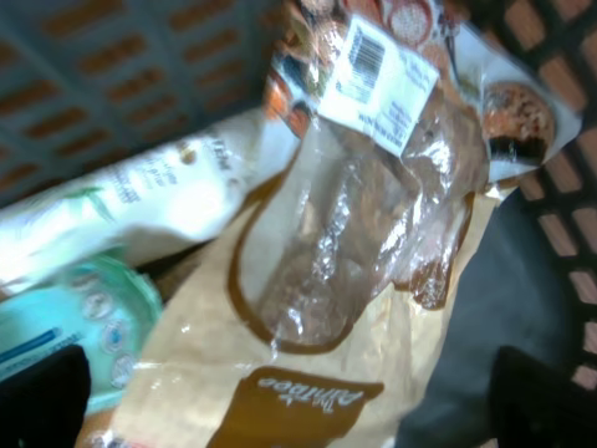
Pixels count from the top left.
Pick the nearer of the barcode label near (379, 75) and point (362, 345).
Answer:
It's the barcode label near (379, 75).
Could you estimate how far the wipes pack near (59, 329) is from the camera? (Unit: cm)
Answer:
Looks like 18 centimetres.
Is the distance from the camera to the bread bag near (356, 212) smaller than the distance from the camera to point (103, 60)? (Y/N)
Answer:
N
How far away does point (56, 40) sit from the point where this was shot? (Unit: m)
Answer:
That's 0.12 metres.
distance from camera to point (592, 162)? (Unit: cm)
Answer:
Approximately 19 centimetres.
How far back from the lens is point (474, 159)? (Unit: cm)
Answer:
Looks like 19 centimetres.
